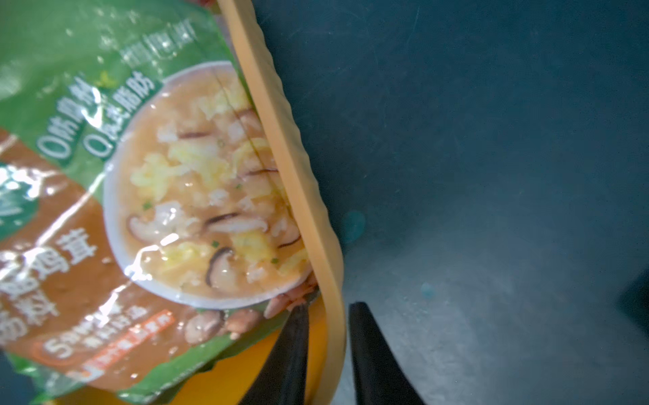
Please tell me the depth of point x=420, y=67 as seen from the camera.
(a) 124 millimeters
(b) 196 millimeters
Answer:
(a)
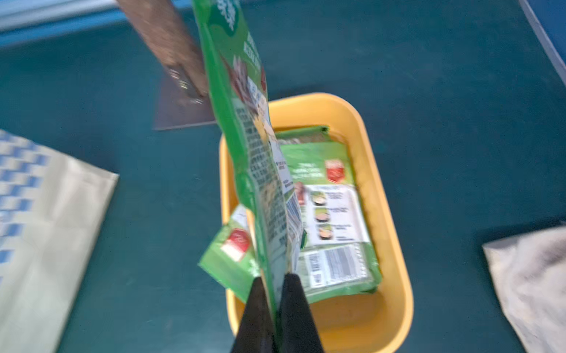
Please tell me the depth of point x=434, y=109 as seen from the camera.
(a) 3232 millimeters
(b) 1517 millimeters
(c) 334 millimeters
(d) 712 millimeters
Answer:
(c)
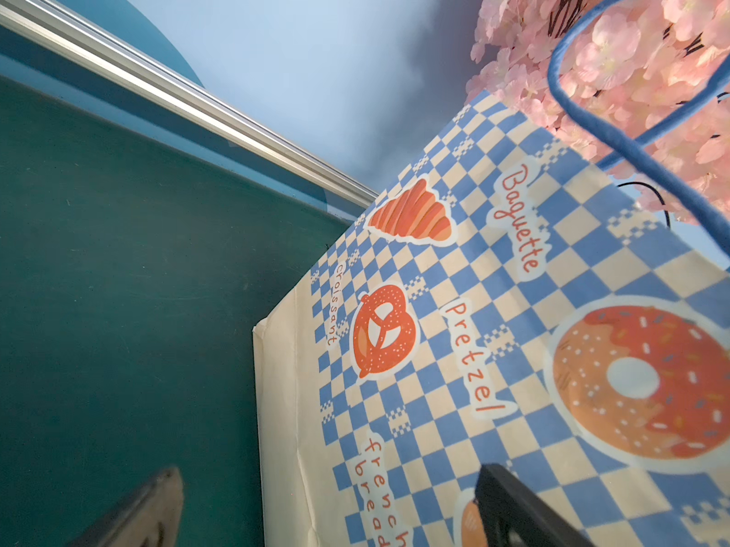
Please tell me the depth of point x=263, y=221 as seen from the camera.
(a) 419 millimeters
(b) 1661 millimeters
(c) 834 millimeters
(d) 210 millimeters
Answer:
(a)
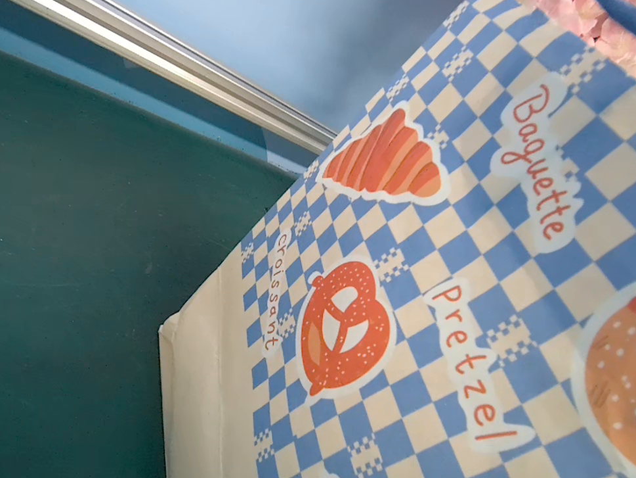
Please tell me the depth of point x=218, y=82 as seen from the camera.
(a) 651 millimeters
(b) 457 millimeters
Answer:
(b)
